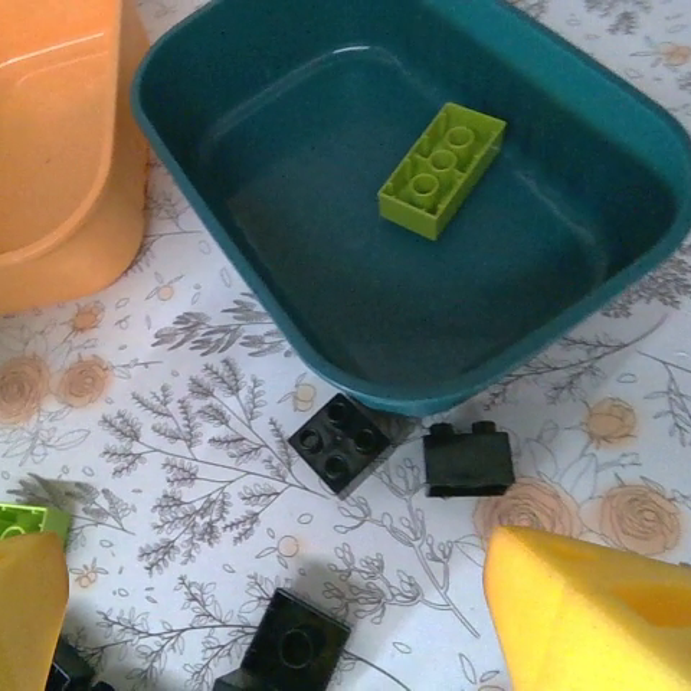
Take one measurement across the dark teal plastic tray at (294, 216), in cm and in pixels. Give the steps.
Actual size ≈ 16.5 cm
Edges: (240, 272), (564, 41)
Apparent size = sqrt((564 - 240)^2 + (272 - 41)^2) = 398 px
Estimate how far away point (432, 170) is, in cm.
27.0
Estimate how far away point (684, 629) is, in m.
0.060
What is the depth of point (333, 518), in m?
0.242
